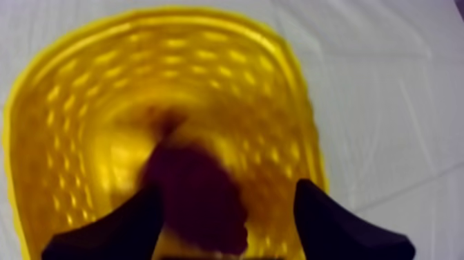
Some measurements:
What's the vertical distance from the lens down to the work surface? 24 cm
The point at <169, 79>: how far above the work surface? 2 cm
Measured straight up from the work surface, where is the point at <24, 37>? 0 cm
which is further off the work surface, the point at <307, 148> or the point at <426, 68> the point at <307, 148>
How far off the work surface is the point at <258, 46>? 9 cm
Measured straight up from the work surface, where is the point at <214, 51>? 6 cm
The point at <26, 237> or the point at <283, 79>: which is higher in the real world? the point at <26, 237>
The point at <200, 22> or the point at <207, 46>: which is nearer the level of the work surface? the point at <207, 46>
